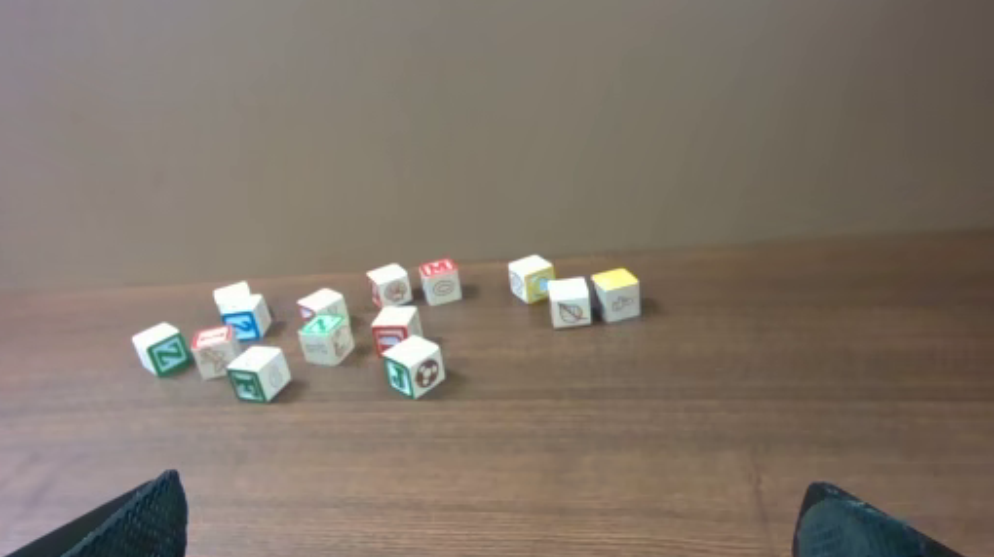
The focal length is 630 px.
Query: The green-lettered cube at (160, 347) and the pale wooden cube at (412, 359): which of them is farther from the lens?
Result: green-lettered cube
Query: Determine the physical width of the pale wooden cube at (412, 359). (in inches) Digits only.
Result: 1.7
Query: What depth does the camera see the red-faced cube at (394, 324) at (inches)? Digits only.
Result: 19.3
